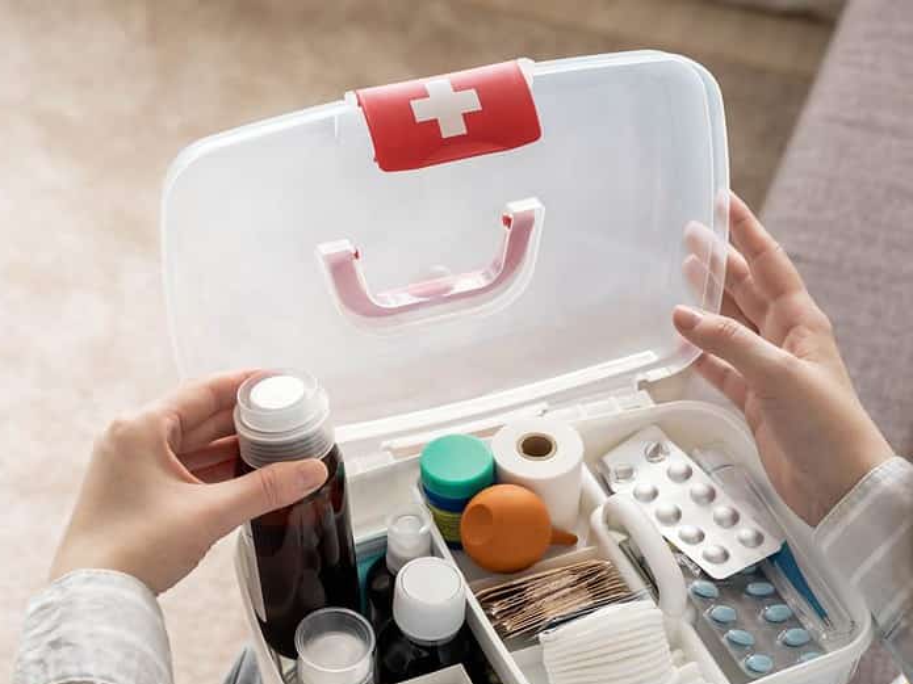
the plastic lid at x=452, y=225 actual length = 0.29 metres
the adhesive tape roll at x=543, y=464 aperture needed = 0.05 metres
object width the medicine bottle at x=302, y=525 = 0.05 metres
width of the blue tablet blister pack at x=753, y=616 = 0.05 metres
